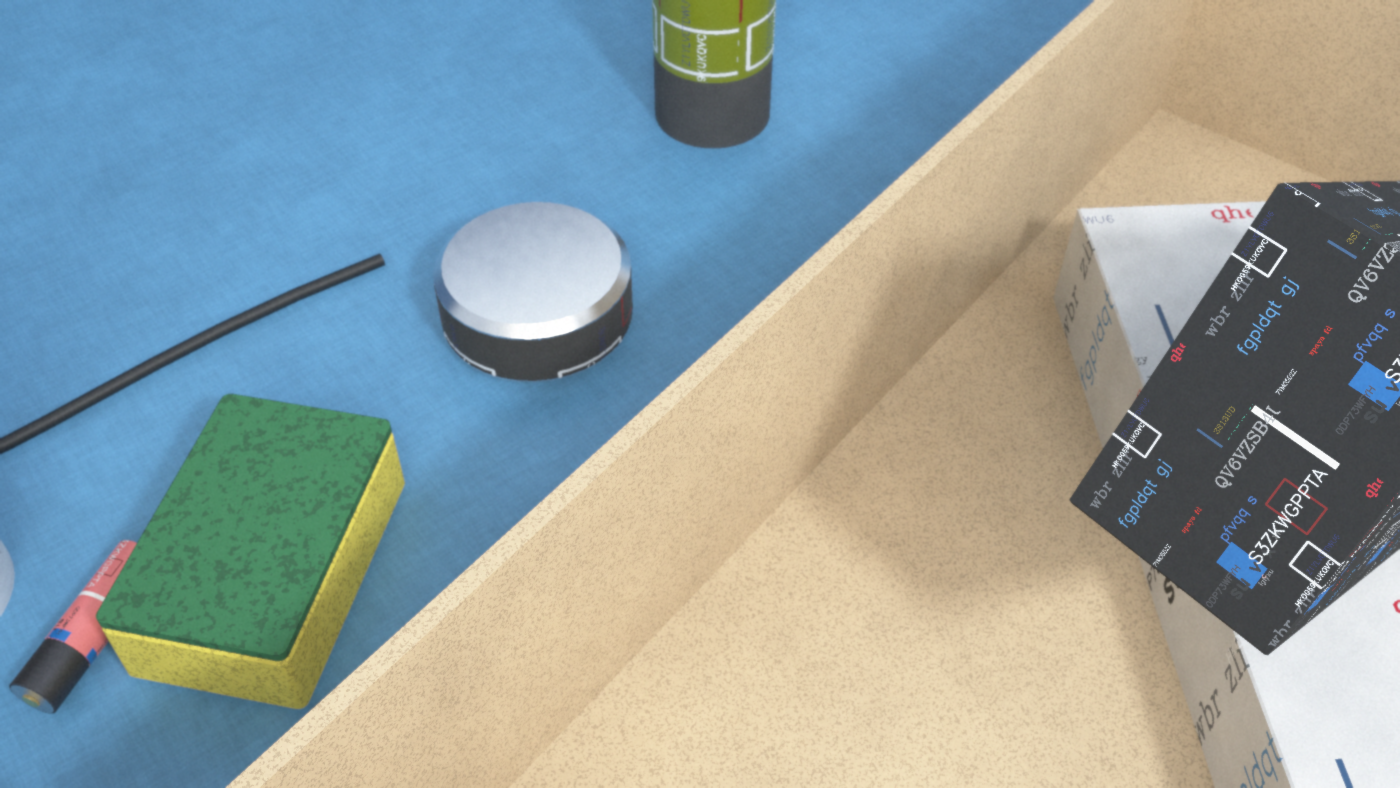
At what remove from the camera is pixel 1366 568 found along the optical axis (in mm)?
404

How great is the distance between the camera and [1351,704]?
0.435 meters

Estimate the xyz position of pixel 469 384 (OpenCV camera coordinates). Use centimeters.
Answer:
(-9.9, -0.4, 59.9)

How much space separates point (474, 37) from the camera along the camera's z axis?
0.770 m

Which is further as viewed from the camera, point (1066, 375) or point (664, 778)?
point (1066, 375)

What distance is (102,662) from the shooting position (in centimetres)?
50.8

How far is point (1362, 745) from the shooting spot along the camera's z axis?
0.426 m

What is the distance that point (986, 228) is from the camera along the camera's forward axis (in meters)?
0.593

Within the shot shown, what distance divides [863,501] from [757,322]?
12.7 cm

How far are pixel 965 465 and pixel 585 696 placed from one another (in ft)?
0.605

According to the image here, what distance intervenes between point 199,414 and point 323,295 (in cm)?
8.2

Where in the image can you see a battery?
(70, 642)

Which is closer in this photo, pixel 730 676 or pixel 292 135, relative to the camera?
pixel 730 676

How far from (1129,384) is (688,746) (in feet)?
0.716

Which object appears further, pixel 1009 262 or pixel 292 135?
pixel 292 135

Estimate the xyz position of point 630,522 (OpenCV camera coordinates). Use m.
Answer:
(-0.022, 0.041, 0.448)

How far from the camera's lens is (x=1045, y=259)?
64.9 cm

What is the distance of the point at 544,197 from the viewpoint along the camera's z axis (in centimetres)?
68.1
